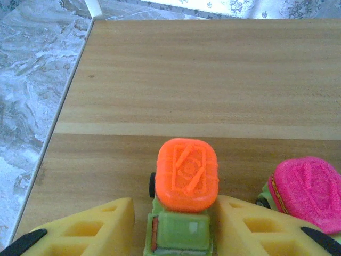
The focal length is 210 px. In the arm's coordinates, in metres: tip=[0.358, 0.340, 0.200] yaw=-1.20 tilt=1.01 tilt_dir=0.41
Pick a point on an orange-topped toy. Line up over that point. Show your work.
Orange-topped toy: pixel (187, 175)
Spot straight below the gripper: (173, 207)
Offset right in the image ≈ 0.007 m
Offset up in the image ≈ 0.008 m
Image right, in the arm's axes = (cos(yaw), sin(yaw)) = (cos(-1.20), sin(-1.20)) = (0.362, -0.932)
Image up, in the arm's axes = (-sin(yaw), cos(yaw)) = (0.932, 0.362)
Move = offset right × image right + offset up × image up = 0.007 × (0.362, -0.932) + 0.008 × (0.932, 0.362) = (0.010, -0.004) m
Goal = tip + move = (0.358, 0.340) + (0.010, -0.004) = (0.368, 0.336) m
Length of the move = √(0.010² + (-0.004)²) = 0.011 m
Already lined up (within 0.02 m)? 0.011 < 0.02, so yes
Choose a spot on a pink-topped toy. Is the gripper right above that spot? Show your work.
Pink-topped toy: pixel (306, 193)
Spot straight below the gripper: (173, 207)
Offset right in the image ≈ 0.052 m
Offset up in the image ≈ 0.000 m
Image right, in the arm's axes = (cos(yaw), sin(yaw)) = (cos(-1.20), sin(-1.20)) = (0.362, -0.932)
Image up, in the arm's axes = (-sin(yaw), cos(yaw)) = (0.932, 0.362)
Move = offset right × image right + offset up × image up = 0.052 × (0.362, -0.932) + 0.000 × (0.932, 0.362) = (0.019, -0.048) m
Goal = tip + move = (0.358, 0.340) + (0.019, -0.048) = (0.377, 0.292) m
Length of the move = √(0.019² + (-0.048)²) = 0.052 m
Lined up (within 0.02 m)? 0.052 ≥ 0.02, so no
